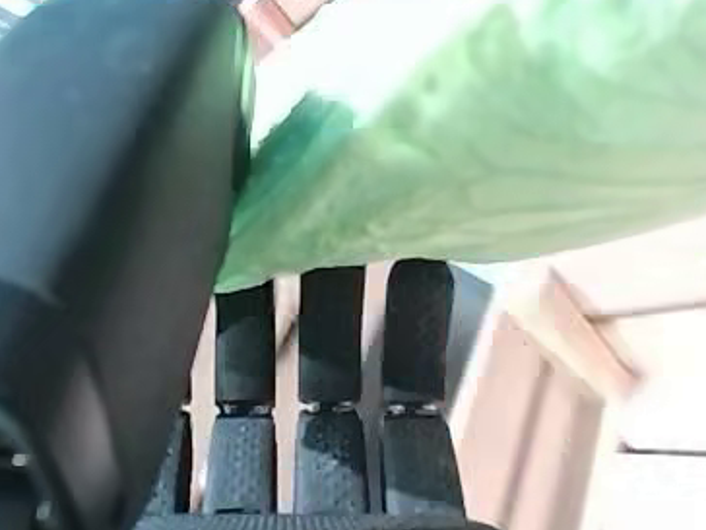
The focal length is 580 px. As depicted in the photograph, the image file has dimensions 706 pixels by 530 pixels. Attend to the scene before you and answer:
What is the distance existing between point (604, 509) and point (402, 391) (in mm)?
328

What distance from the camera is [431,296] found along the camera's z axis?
13.1 cm

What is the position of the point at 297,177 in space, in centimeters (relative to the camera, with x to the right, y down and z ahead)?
(-1.0, -1.4, 10.1)

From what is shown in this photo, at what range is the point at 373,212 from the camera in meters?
0.103

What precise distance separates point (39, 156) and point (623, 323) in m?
0.436

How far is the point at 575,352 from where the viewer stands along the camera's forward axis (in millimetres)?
425

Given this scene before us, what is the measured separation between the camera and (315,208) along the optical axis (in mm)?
102

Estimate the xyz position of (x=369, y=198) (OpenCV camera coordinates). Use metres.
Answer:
(0.002, -0.011, 0.102)

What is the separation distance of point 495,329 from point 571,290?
0.236 ft

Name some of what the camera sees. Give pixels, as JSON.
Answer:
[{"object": "cabbage", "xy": [631, 92]}]

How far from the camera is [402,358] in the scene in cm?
13.0

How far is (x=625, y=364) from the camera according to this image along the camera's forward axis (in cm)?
44.6

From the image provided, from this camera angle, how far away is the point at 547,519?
38.2 cm

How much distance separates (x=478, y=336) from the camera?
0.383 m
